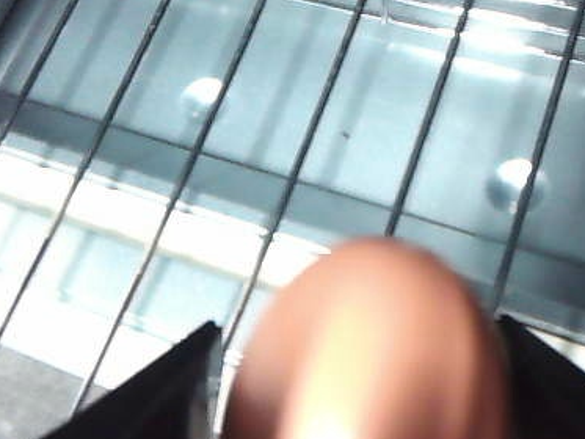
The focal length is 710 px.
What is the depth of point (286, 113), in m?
0.219
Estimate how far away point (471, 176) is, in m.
0.199
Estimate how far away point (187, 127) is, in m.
0.224
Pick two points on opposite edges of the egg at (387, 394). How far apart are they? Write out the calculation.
Real size ≈ 4.1 cm
Endpoints: (231, 394), (507, 394)
Size in the image = 507 - 231 = 276 px
